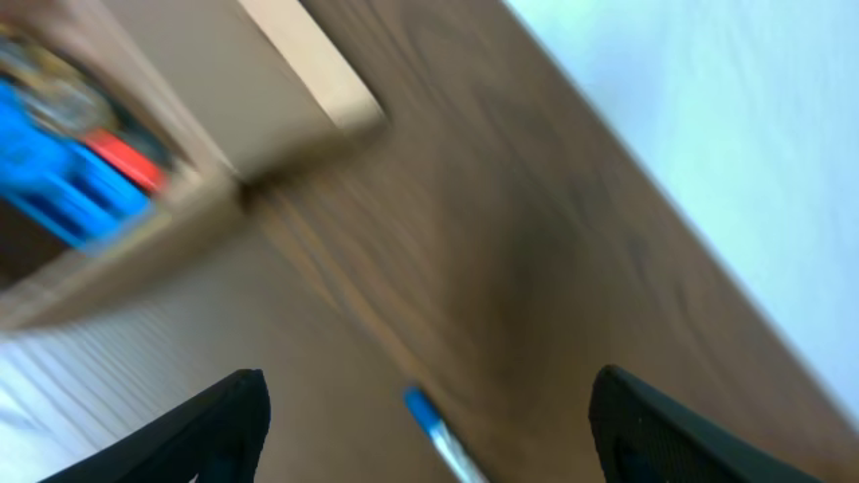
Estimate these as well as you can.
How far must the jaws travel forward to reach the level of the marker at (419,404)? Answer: Approximately 196 mm.
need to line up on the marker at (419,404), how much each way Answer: 6 mm to the left / 199 mm down.
